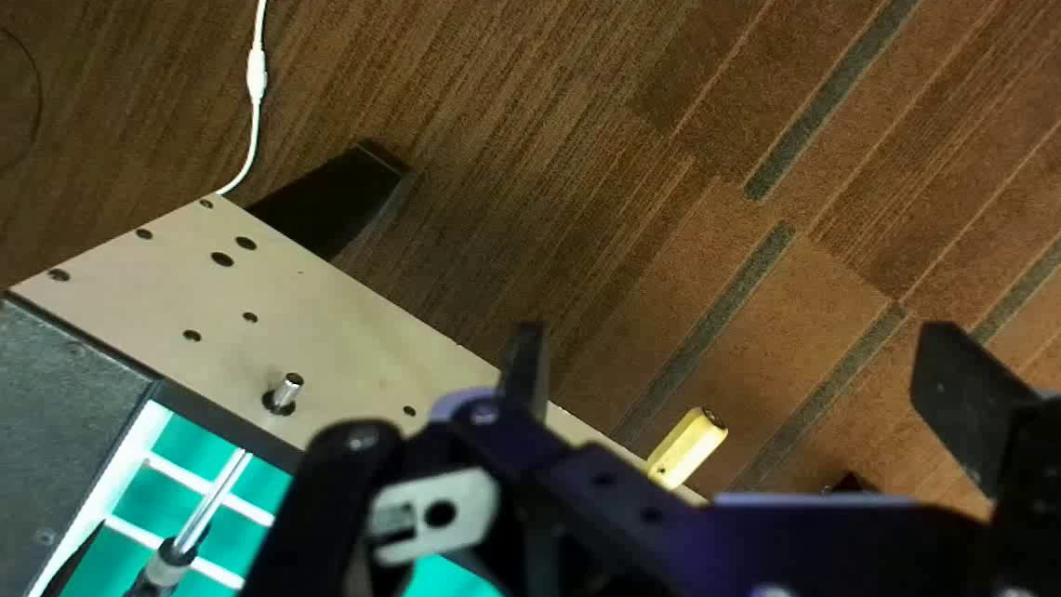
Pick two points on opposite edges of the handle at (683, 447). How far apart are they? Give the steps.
Physical size ~ 3.9 cm
Opposite edges: (668, 433), (701, 463)
Size in the image = sqrt((701 - 668)**2 + (463 - 433)**2) = 45 px
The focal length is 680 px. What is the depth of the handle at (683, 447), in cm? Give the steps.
Distance from the camera = focal length * physical size / size in the image = 680 * 3.9 / 45 = 58.9 cm
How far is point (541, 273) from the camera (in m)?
1.32
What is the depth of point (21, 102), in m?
1.20
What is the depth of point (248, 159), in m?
1.23
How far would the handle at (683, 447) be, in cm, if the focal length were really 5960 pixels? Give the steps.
Distance from the camera = focal length * physical size / size in the image = 5960 * 3.9 / 45 = 516.5 cm
